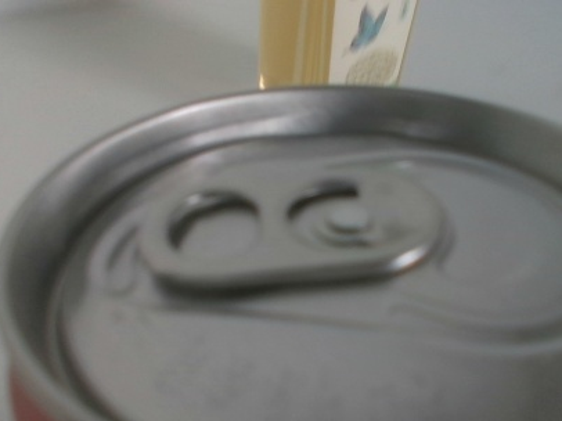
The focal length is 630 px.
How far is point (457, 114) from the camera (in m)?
0.36
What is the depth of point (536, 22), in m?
0.46
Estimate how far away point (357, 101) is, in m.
0.30
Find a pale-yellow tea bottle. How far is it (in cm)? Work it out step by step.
Position in the image: (332, 40)
Opposite edges: (260, 44), (406, 44)
Apparent span = 406 - 260 = 146 px
Physical span ≈ 6.6 cm
Depth = focal length × physical span / apparent span = 630 × 6.6 / 146 = 28.5 cm
